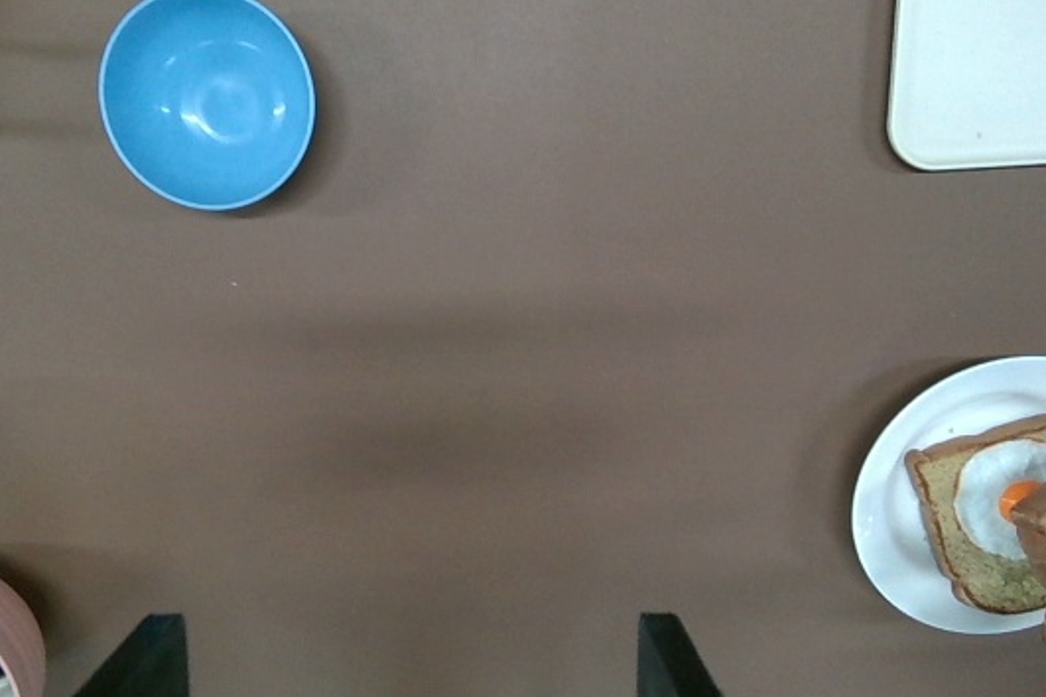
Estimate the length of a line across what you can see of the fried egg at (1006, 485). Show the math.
Actual span ~ 8.6 cm
Endpoints: (978, 544), (1029, 440)
Span in pixels = sqrt((1029 - 978)**2 + (544 - 440)**2) = 116 px
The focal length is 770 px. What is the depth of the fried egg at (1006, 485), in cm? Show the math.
Depth = focal length * actual span / span in pixels = 770 * 8.6 / 116 = 57.1 cm
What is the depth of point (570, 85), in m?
0.52
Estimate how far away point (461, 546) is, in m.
0.61
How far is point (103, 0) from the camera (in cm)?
51.2
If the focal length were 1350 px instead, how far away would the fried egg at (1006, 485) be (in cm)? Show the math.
Depth = focal length * actual span / span in pixels = 1350 * 8.6 / 116 = 100.1 cm
